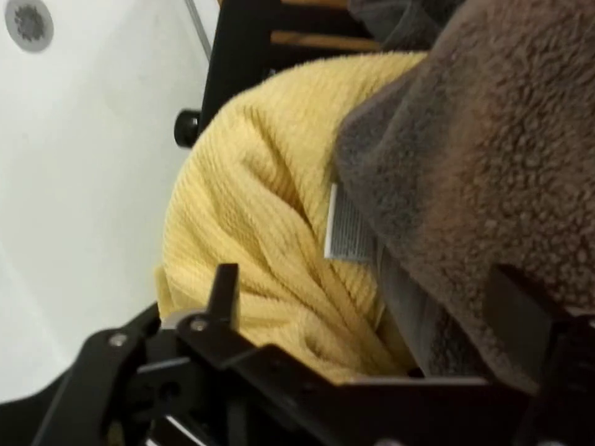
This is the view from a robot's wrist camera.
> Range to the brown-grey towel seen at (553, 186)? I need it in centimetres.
Approx. 16.4 centimeters.
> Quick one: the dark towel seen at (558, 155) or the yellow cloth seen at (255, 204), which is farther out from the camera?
The yellow cloth.
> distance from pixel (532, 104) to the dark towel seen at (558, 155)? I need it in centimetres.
Approx. 2.0 centimeters.
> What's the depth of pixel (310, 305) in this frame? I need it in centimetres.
Approx. 28.6 centimeters.
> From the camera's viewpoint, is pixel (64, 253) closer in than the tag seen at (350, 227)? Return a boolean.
False
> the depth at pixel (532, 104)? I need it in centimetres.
Approx. 16.4 centimeters.
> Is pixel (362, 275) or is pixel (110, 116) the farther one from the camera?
Pixel (110, 116).
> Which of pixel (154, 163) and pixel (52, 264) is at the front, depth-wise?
Pixel (154, 163).
